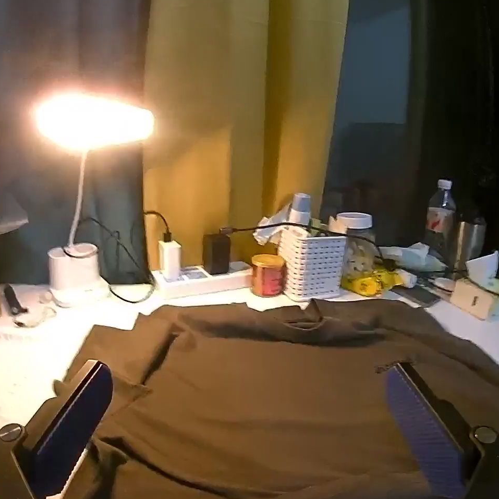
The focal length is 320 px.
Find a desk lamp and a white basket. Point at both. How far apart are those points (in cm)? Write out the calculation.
Desk lamp: at (80, 122), depth ≈ 31.1 cm
White basket: at (312, 258), depth ≈ 51.4 cm
Difference across the image ≈ 34.0 cm
Depth difference = 51.4 - 31.1 = 20.3 cm
Distance = √(difference across the image² + depth difference²) = √(34.0² + 20.3²) = 39.6 cm
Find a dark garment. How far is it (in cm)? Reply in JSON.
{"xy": [248, 467], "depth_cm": 23.0}
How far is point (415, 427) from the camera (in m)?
0.080
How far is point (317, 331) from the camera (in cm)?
40.6
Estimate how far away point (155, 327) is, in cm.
40.0
